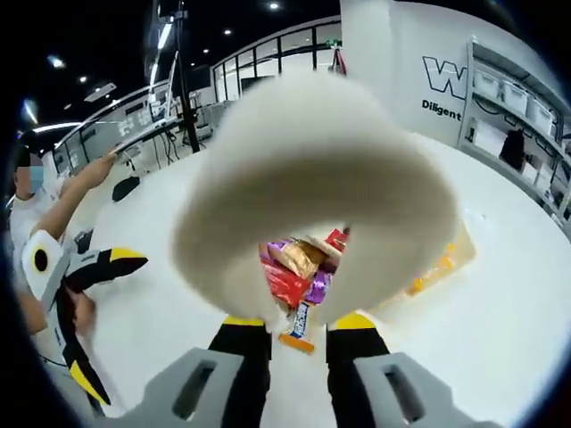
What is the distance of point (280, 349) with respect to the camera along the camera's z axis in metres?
0.122

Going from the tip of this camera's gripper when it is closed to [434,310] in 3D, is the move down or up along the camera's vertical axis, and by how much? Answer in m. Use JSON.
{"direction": "down", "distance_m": 0.029}

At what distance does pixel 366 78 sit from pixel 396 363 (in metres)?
2.642

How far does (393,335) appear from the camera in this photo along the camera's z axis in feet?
0.395

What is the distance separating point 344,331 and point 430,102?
2.632 m

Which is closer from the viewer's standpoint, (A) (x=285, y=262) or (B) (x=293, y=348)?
(B) (x=293, y=348)

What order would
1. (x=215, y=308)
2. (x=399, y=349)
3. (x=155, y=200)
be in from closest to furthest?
(x=399, y=349) → (x=215, y=308) → (x=155, y=200)

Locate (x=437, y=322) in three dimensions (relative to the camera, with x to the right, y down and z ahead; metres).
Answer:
(0.132, 0.092, 0.119)

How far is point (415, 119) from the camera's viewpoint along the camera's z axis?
178.0cm

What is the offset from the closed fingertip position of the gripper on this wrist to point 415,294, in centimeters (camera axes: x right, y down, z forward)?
(10.5, 1.4, 1.9)

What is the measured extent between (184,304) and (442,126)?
2680 mm

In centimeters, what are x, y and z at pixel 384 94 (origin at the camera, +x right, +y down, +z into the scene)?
(109.3, -156.9, 172.3)

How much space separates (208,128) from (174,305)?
4.207 m

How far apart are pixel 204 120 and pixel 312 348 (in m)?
4.634

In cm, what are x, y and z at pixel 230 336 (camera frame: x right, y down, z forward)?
(-2.8, 4.9, 6.7)

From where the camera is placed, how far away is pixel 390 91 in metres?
1.663

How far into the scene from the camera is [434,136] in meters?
1.718

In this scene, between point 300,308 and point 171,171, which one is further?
point 171,171

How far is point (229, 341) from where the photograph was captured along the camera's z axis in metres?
0.063

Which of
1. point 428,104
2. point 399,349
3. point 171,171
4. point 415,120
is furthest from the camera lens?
point 415,120

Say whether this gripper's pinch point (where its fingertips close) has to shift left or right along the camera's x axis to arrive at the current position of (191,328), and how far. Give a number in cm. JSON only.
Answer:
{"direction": "left", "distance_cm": 10.4}

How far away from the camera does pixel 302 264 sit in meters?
0.169

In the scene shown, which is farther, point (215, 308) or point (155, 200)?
point (155, 200)

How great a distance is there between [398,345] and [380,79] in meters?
2.527

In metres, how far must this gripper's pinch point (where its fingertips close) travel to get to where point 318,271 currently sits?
0.039

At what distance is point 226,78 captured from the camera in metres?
4.026

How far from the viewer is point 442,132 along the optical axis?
5.244 feet
